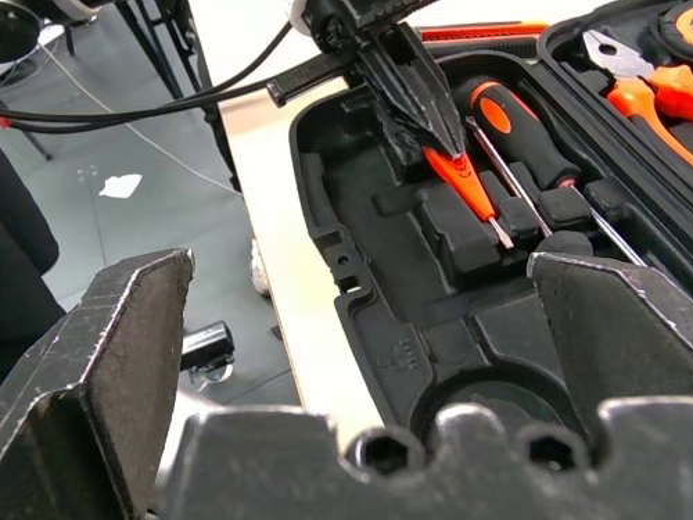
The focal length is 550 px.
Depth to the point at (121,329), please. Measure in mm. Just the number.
68
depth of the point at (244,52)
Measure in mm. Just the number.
422
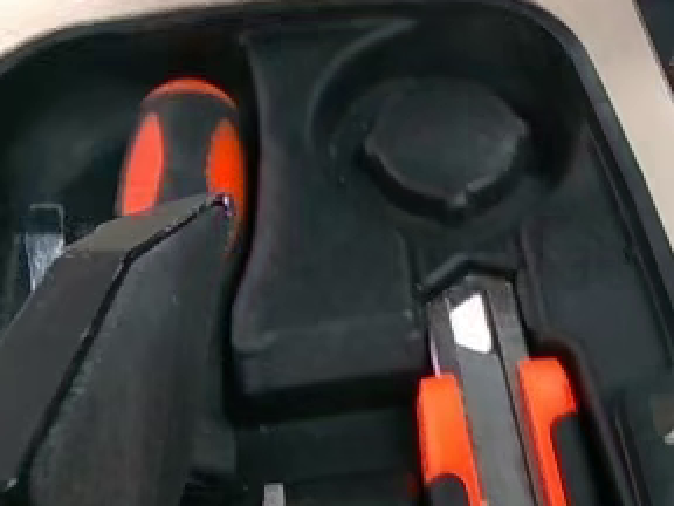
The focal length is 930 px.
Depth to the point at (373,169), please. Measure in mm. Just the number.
198
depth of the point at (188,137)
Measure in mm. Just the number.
197
